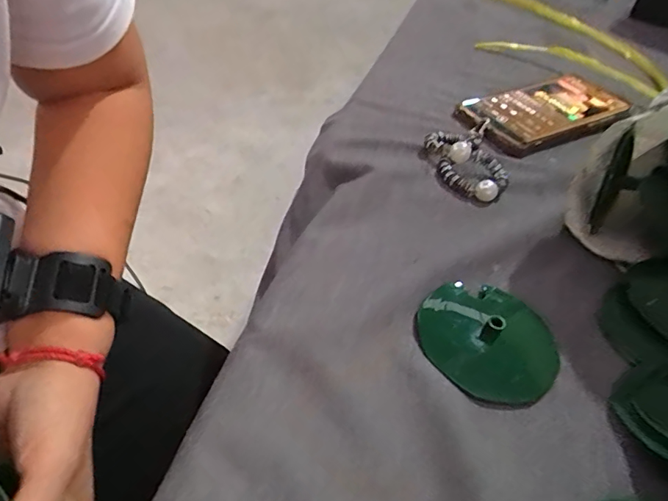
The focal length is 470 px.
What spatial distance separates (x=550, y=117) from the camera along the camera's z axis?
0.443m

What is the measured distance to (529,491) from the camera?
21.7 cm

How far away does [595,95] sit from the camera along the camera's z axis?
0.484m

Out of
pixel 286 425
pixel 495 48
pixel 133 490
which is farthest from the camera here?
pixel 495 48

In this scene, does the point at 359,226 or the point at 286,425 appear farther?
the point at 359,226

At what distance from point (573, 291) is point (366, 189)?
15.3cm

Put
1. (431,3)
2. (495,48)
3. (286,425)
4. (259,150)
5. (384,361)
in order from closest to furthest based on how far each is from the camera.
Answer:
(286,425) → (384,361) → (495,48) → (431,3) → (259,150)

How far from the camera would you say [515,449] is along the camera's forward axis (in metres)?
0.229

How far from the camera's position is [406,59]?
53.8cm

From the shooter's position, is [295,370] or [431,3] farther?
[431,3]

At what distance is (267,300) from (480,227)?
0.164 meters

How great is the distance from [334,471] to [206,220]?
3.709 feet

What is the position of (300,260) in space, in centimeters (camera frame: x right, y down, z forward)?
(-2.1, 0.6, 28.7)

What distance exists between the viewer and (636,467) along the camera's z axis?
230 mm

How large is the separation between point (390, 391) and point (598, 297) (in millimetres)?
164

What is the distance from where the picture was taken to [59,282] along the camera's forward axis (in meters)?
0.251

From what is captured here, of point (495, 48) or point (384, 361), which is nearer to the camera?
point (384, 361)

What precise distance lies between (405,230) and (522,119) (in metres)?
0.191

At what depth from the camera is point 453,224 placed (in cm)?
33.4

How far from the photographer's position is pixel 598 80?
0.501 meters

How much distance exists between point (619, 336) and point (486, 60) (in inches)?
13.94

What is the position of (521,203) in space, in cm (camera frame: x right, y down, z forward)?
(13.7, -3.5, 35.3)

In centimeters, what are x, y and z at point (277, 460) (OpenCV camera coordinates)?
(-2.5, 9.3, 20.6)
